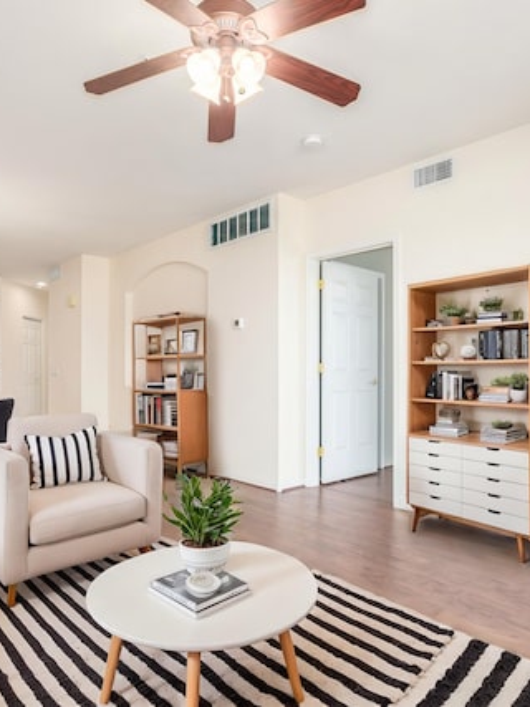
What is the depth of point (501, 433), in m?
3.135
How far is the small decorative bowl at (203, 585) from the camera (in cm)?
172.1
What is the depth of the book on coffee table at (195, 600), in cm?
169.1
